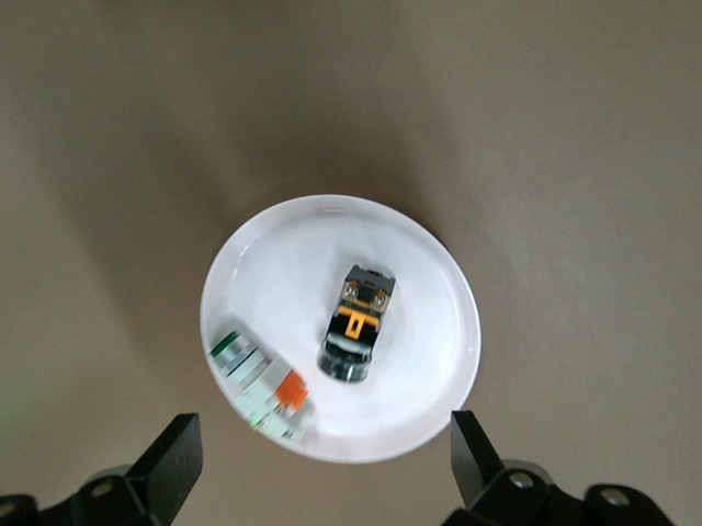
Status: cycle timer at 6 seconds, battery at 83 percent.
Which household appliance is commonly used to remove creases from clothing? An iron.
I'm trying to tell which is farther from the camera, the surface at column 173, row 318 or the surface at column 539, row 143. the surface at column 173, row 318
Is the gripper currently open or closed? The gripper is open.
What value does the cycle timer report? The cycle timer reports 6 seconds.
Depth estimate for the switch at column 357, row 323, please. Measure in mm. 246 millimeters
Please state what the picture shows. The picture shows a round white plate holding two small components with orange parts, viewed from above between the black fingers of a gripper.
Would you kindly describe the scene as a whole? A round white plate rests on a plain beige-brown surface, with a mostly black component near its centre and a mostly white one near its left edge. Both components have orange parts. Two black gripper fingers enter from the lower corners, and soft shadows fall across the surface above the plate.
